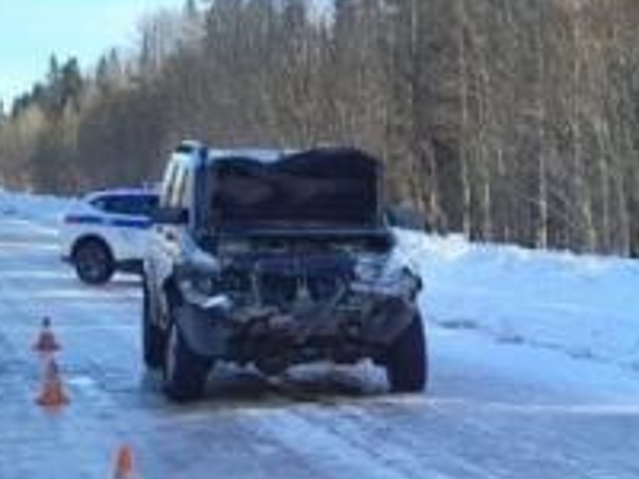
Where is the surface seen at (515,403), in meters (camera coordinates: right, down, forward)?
(1.64, 1.38, 14.97)

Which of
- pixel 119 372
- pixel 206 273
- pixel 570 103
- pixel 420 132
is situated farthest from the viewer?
pixel 420 132

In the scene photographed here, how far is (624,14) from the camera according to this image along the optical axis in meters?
39.3

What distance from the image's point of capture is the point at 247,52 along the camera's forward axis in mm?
78982

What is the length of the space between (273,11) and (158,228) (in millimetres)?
61854

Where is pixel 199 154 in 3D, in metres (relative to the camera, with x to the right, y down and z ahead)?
(-1.06, -0.76, 16.35)

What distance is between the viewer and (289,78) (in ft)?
234

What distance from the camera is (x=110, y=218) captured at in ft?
114

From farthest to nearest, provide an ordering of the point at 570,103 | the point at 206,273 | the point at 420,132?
1. the point at 420,132
2. the point at 570,103
3. the point at 206,273

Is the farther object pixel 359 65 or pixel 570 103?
pixel 359 65

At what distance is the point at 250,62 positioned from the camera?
78062 mm

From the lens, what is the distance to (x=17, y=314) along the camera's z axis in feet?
84.3

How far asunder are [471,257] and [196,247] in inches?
719

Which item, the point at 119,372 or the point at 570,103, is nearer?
the point at 119,372

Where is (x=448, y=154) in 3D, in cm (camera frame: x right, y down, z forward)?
(473, -311, 6580)

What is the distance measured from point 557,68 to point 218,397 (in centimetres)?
2840

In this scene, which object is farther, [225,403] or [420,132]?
[420,132]

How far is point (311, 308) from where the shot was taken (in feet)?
49.5

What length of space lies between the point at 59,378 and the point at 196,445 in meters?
3.44

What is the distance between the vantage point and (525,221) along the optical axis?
52088 mm

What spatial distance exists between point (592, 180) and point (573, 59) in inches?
130

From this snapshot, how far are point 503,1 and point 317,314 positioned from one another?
33160 mm

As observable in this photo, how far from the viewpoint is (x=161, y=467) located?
1182cm
